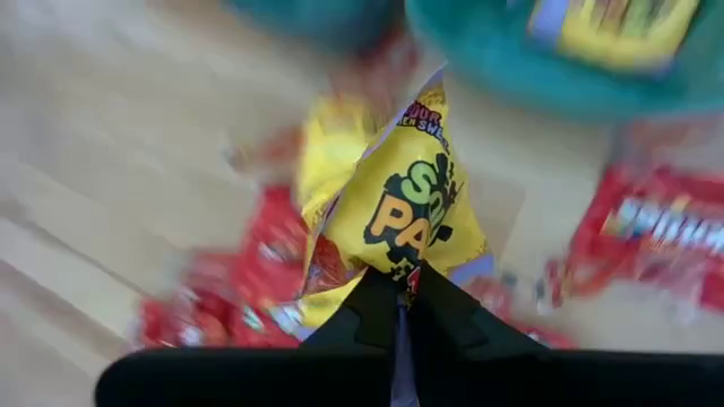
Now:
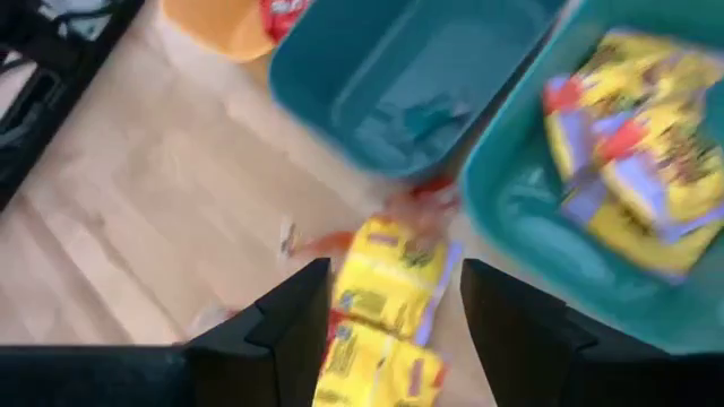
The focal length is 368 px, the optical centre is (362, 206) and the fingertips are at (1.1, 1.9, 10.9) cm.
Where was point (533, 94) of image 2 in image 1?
out of view
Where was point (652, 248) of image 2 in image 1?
[632, 40]
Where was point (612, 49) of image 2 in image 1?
out of view
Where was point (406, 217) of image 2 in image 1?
[356, 86]
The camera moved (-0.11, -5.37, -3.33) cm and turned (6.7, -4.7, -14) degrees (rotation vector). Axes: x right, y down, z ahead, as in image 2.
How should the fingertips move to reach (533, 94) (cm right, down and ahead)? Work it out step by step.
Same point in image 1: out of view, so can't triangulate
Depth ≈ 21.7 cm
Right of the camera ≈ 10.2 cm
Down from the camera ≈ -6.7 cm
From the fingertips = (right, down, depth) - fingertips = (10.2, -6.7, 21.7) - (1.1, 1.9, 10.9) = (9.1, -8.6, 10.8) cm
Between the fingers? no
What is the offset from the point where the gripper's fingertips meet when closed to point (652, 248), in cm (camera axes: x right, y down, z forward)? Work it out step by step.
Same point in image 1: (632, 40)
Lens distortion: small
Corrected for the turn = (632, 40) rotated by (-6.7, 4.7, 14) degrees = (699, 154)
Shift in y = 154 - 248 = -94 px
Pixels from centre = 154 - 206 = -52 px
Depth = (focal length * move down - pixels from centre * move ahead) / shift = (368 * (-5.37) - (-52) * (-3.33)) / (-94) = (-1976.16 - 173.16) / (-94) = -2149.32 / (-94) = 22.9 cm
Right of the camera ≈ 18.3 cm
Down from the camera ≈ 2.6 cm
From the fingertips = (right, down, depth) - fingertips = (18.3, 2.6, 22.9) - (1.1, 1.9, 10.9) = (17.2, 0.7, 12.0) cm
Between the fingers? no
